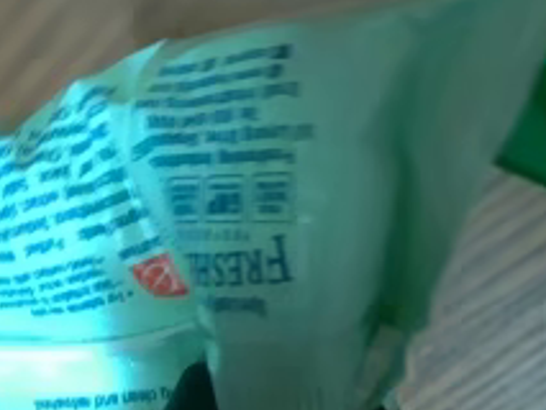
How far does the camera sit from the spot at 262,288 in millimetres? 79 mm.
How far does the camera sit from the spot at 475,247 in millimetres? 241 mm.
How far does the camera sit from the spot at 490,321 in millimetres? 249 mm.
